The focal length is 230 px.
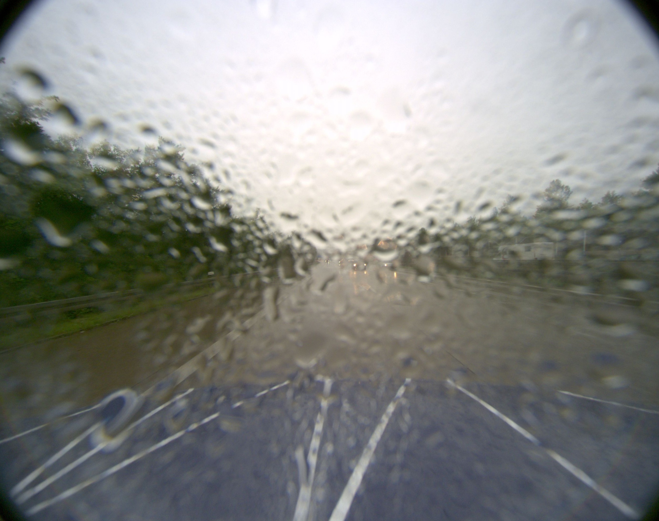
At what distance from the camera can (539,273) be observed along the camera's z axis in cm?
1196

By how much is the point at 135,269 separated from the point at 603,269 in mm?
21994

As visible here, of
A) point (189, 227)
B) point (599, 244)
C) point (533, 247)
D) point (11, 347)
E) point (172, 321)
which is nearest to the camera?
point (11, 347)

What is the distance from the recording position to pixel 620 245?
1135 inches

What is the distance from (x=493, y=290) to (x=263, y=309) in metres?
9.76

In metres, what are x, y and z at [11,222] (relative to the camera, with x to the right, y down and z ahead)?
(-10.66, -1.35, 7.73)

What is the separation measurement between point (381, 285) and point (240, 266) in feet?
68.7

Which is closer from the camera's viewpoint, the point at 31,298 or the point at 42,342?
the point at 42,342

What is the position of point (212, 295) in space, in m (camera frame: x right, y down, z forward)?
(-5.65, 1.56, 11.03)

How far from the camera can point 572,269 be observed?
1067 cm

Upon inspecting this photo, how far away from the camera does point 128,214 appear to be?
13916mm

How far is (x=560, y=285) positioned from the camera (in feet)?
34.6

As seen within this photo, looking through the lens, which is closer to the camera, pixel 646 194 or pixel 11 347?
pixel 11 347

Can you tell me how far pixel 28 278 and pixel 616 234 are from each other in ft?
172

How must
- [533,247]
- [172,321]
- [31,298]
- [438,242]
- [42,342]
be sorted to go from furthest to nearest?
1. [438,242]
2. [533,247]
3. [31,298]
4. [172,321]
5. [42,342]

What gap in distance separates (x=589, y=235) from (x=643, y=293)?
35.7 m

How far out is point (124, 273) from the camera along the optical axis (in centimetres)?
1296

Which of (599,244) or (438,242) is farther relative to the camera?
(438,242)

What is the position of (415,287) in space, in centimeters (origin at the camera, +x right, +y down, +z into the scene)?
(449, 127, 1232)

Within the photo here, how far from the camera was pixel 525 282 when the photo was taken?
12475mm

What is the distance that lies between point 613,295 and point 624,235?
108 feet

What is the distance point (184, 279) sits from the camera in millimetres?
15437

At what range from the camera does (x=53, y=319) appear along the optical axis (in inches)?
210
